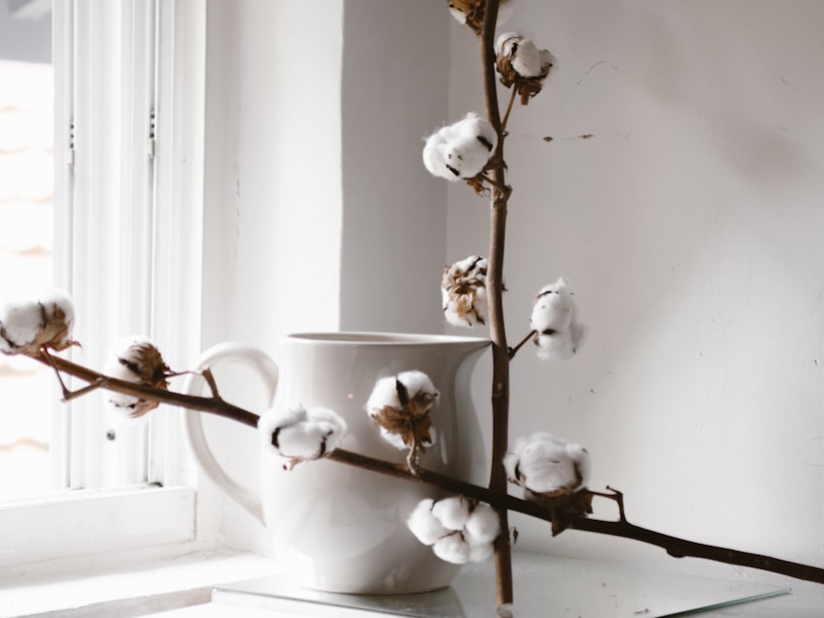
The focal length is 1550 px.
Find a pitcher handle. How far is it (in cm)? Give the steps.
Position in the image: (195, 418)
Edges: (221, 490), (231, 342)
Apparent span = √((231 - 221)² + (490 - 342)²) = 148 px
True span ≈ 8.5 cm
Distance from the camera = focal length · true span / apparent span = 1550 · 8.5 / 148 = 89.0 cm
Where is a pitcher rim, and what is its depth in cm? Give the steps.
Position in the image: (379, 339)
Edges: (285, 337), (490, 341)
Apparent span = √((490 - 285)² + (341 - 337)²) = 205 px
True span ≈ 12.1 cm
Distance from the camera = focal length · true span / apparent span = 1550 · 12.1 / 205 = 91.5 cm
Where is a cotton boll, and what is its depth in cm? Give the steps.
Position in the image: (547, 464)
Edges: (504, 459), (589, 470)
Apparent span = √((589 - 504)² + (470 - 459)²) = 86 px
True span ≈ 4.4 cm
Distance from the camera = focal length · true span / apparent span = 1550 · 4.4 / 86 = 79.3 cm
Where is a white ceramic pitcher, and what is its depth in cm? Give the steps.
Position in the image: (338, 495)
Edges: (341, 591), (365, 333)
Apparent span = √((365 - 341)² + (591 - 333)²) = 259 px
True span ≈ 14.3 cm
Distance from the camera = focal length · true span / apparent span = 1550 · 14.3 / 259 = 85.6 cm
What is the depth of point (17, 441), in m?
1.00
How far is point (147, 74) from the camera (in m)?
1.01
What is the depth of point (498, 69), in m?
0.86
